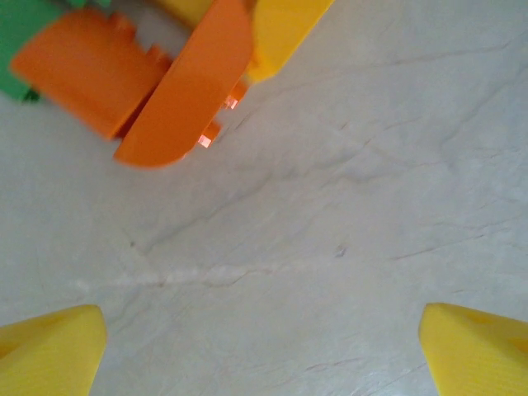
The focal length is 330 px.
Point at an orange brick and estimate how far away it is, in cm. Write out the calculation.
Position in the image: (186, 82)
Edge pixels: (149, 168), (249, 15)
Span in pixels = √((249 − 149)² + (168 − 15)²) = 183 px
Real span ≈ 5.6 cm
Depth = focal length × real span / span in pixels = 330 × 5.6 / 183 = 10.1 cm
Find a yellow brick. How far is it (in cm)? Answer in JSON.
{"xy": [280, 25], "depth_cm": 10.1}
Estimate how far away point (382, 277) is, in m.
0.175
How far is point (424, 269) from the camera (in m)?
0.180
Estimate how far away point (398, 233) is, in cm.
17.0
